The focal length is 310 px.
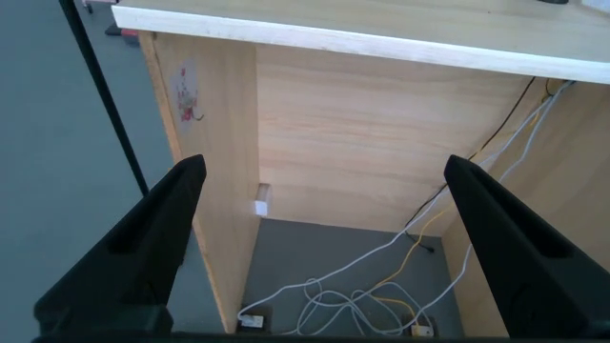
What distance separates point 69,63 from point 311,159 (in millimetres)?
1613

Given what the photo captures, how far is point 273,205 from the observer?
1213 millimetres

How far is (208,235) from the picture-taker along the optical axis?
22.78 inches

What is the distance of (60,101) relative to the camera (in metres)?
1.55

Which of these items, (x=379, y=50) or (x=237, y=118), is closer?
(x=379, y=50)

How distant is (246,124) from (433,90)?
49.9 cm

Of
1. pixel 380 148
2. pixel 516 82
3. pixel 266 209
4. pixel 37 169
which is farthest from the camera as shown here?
pixel 37 169

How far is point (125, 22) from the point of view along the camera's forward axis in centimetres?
25.1

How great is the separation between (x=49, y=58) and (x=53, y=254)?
50.63 inches

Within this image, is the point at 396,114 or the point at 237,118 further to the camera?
the point at 396,114

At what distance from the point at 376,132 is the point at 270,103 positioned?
0.33 m

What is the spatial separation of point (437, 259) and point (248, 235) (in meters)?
0.72

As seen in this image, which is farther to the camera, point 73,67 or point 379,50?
point 73,67

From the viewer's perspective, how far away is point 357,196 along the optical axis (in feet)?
3.76

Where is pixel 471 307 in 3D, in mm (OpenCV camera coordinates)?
(548, 424, 1035)

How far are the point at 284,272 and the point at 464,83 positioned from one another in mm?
840

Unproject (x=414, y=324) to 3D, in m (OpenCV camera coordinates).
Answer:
(0.368, 0.489, 1.056)

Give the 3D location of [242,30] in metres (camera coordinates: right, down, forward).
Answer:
(-0.047, -0.113, 0.241)

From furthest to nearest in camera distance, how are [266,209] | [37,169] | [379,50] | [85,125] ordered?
1. [85,125]
2. [37,169]
3. [266,209]
4. [379,50]

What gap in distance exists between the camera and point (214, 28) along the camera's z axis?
0.795 feet

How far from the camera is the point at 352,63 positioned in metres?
0.80

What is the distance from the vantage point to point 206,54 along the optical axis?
458 millimetres

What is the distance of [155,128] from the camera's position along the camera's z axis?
148.2 centimetres
